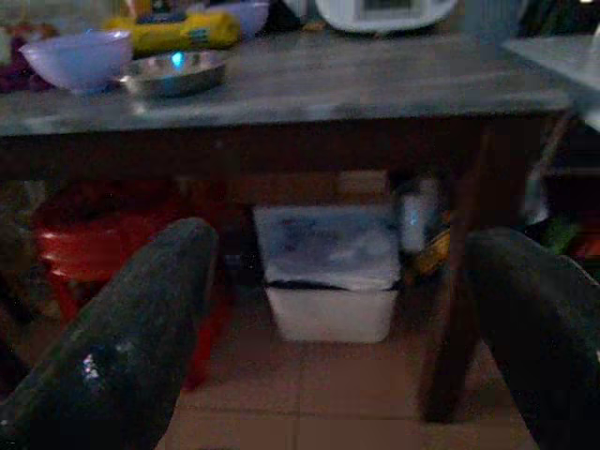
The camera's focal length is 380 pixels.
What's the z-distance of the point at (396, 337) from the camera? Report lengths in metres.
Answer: It's roughly 0.958 metres from the lens.
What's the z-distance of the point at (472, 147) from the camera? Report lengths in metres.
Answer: It's roughly 0.419 metres from the lens.
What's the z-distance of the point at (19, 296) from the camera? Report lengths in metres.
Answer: It's roughly 1.096 metres from the lens.
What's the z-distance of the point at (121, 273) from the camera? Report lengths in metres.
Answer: It's roughly 0.073 metres from the lens.
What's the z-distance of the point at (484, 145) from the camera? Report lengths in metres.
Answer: It's roughly 0.419 metres from the lens.
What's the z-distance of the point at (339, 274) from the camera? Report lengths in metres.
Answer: It's roughly 0.848 metres from the lens.
